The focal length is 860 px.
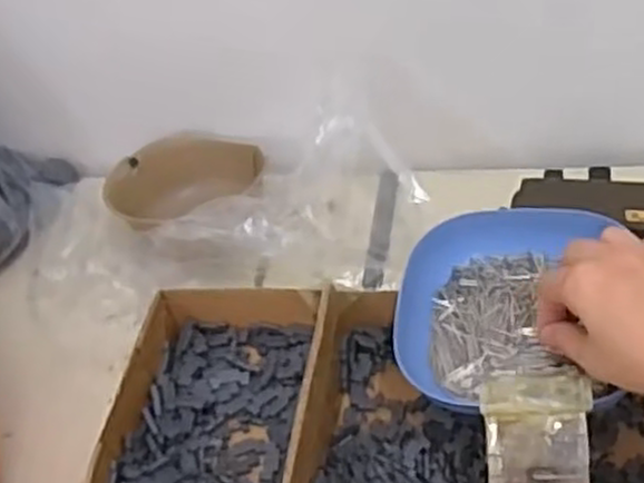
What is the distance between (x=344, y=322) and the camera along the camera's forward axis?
1.787 ft

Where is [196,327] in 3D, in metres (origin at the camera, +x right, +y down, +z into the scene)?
(-0.081, 0.058, 0.579)

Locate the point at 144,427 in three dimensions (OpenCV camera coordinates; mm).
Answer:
(-105, 112, 524)

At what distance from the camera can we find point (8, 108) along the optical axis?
28.97 inches

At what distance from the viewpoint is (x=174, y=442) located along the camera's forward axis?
520mm

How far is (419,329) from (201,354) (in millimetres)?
157

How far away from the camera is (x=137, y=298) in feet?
1.983

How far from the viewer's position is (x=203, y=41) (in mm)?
828

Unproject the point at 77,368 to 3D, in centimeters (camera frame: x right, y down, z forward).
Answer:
(-16.3, 8.7, 59.8)

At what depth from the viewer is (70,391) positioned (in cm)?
59.2

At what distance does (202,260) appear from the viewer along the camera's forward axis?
2.020 ft

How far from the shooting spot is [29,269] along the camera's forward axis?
0.644m

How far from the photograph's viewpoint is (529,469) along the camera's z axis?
0.410 metres
